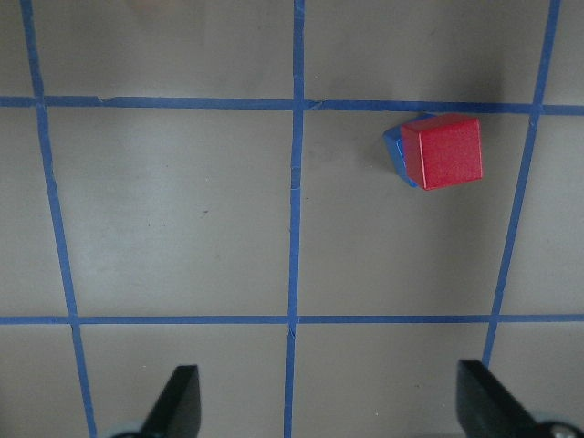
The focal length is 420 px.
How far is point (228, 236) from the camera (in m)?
0.451
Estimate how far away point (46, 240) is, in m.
0.445
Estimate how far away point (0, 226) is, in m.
0.438
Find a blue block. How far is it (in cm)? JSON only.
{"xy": [392, 136], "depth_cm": 39.7}
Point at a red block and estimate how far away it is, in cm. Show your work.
Pixel: (443, 143)
Endpoints: (405, 158), (480, 143)
Span in pixels = √((480 − 405)² + (158 − 143)²) = 76 px
Actual span ≈ 6.1 cm
Distance = focal length × actual span ÷ span in pixels = 420 × 6.1 ÷ 76 = 33.7 cm
